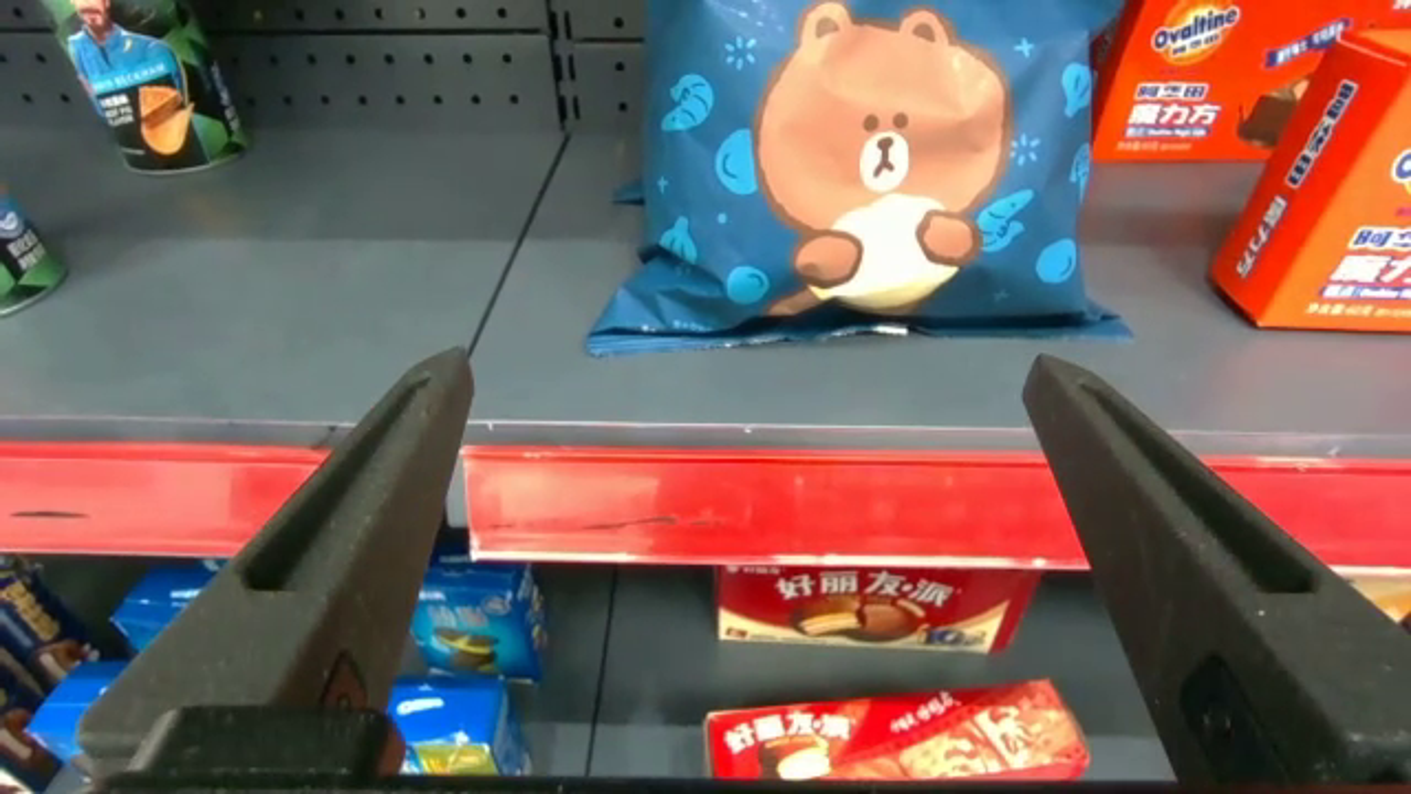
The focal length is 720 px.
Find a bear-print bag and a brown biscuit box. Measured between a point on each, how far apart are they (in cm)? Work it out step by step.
Bear-print bag: pixel (869, 124), depth ≈ 24.6 cm
Brown biscuit box: pixel (885, 607), depth ≈ 63.0 cm
Gap across the image ≈ 29.8 cm
Depth gap = 63.0 − 24.6 = 38.4 cm
Distance = √(gap across the image² + depth gap²) = √(29.8² + 38.4²) = 48.6 cm
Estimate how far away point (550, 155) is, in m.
0.45
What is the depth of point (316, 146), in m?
0.46
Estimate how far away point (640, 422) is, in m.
0.25
